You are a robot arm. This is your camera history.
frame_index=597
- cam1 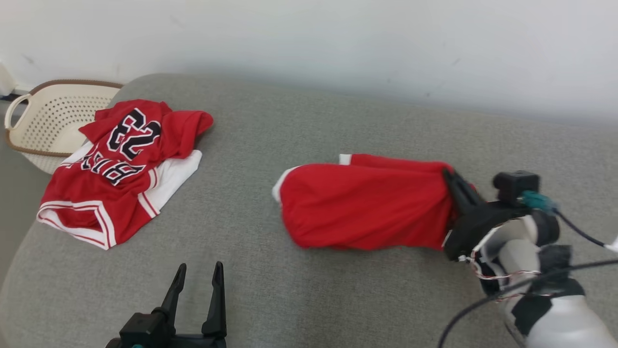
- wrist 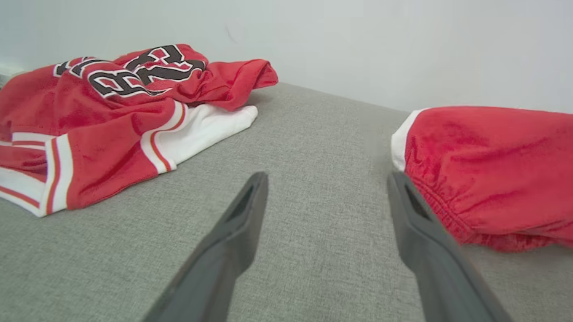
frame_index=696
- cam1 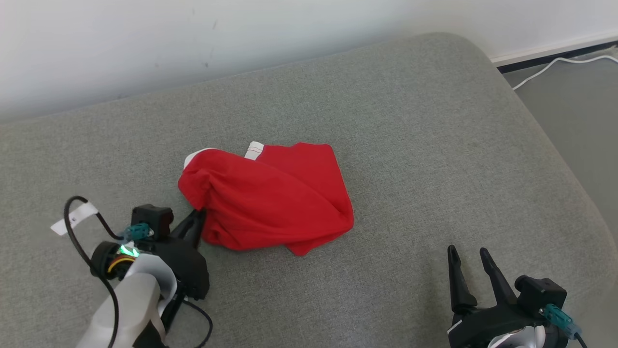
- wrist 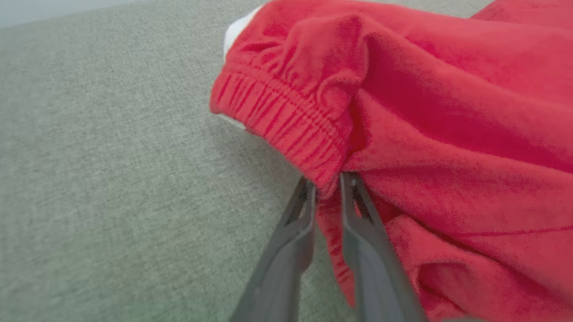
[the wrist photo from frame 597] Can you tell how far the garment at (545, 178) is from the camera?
19.4 cm
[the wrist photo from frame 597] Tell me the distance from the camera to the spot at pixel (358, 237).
20.8 cm
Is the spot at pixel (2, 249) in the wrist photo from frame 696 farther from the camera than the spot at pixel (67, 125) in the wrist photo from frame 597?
nope
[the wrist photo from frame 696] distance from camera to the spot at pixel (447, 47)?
10.0 cm
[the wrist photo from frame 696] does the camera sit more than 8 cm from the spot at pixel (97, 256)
yep
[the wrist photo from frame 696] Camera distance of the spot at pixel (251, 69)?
9.9 cm
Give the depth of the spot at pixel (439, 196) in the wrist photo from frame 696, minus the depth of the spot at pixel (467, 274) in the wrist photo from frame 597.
2.6 cm
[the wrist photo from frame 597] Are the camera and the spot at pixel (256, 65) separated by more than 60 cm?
nope
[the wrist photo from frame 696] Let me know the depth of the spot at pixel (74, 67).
16.3 cm
